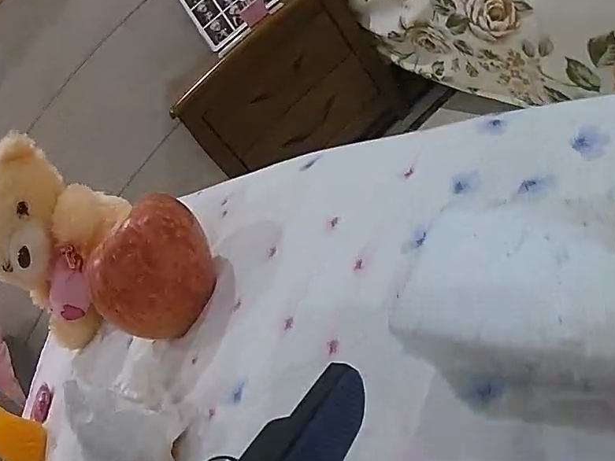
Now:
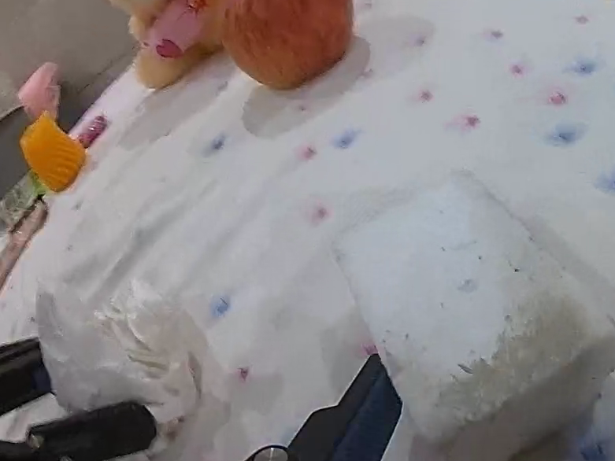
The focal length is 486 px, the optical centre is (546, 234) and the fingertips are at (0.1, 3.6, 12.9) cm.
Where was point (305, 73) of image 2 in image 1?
[186, 319]
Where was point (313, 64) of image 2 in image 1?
[187, 309]
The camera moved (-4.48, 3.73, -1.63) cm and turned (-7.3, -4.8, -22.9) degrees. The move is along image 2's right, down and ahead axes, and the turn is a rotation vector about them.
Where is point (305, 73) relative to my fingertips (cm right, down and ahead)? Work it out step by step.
In image 1: (186, 319)
Lens distortion: too large to triangulate
Depth ~ 26.1 cm
Right of the camera ~ -14.8 cm
Down from the camera ~ -9.9 cm
Offset = (right, down, depth) - fingertips = (-14.8, -9.9, 26.1) - (0.1, 3.6, 12.9) = (-14.9, -13.5, 13.2) cm
Between the fingers? no
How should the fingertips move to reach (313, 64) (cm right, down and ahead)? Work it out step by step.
In image 1: (187, 309)
Lens distortion: too large to triangulate
Depth ~ 26.0 cm
Right of the camera ~ -14.2 cm
Down from the camera ~ -10.4 cm
Offset = (right, down, depth) - fingertips = (-14.2, -10.4, 26.0) - (0.1, 3.6, 12.9) = (-14.3, -14.0, 13.1) cm
Between the fingers? no
